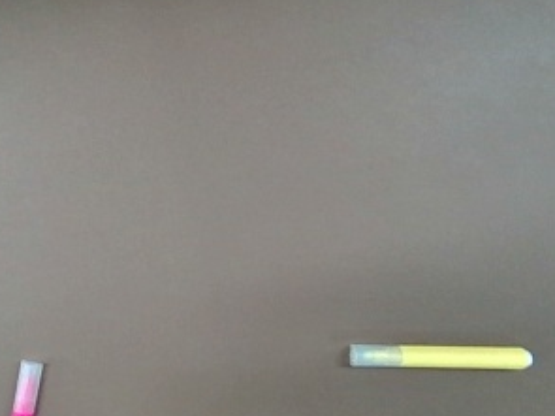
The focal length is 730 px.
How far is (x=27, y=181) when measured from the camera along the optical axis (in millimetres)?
514

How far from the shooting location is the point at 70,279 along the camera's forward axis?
1.699ft

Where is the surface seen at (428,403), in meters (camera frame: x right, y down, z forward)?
(0.108, 0.145, 0.567)

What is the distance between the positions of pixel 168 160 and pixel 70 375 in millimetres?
173

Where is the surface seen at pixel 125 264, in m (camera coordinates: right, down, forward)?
(-0.112, 0.041, 0.526)

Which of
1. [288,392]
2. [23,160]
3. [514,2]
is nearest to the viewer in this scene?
[23,160]

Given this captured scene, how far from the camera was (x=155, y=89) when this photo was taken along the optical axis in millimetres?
534

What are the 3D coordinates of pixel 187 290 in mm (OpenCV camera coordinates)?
(-68, 61, 535)

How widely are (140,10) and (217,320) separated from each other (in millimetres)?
238

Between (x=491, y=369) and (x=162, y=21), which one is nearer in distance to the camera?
(x=162, y=21)

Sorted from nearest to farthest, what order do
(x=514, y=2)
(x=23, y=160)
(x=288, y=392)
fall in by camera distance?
(x=23, y=160)
(x=288, y=392)
(x=514, y=2)

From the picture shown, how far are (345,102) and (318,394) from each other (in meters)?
0.218

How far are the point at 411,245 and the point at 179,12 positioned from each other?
0.808ft

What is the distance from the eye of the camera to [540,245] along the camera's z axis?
58.8cm

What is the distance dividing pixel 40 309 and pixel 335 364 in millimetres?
221

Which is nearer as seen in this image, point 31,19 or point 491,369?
point 31,19

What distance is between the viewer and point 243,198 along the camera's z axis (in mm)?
545

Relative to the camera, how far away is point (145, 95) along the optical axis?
533mm

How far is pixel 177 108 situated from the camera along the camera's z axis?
537 millimetres

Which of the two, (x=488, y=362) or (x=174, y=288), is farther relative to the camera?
(x=488, y=362)

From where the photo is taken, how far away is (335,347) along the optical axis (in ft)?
1.822

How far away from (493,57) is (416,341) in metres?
0.224

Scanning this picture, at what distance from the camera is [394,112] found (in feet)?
1.868
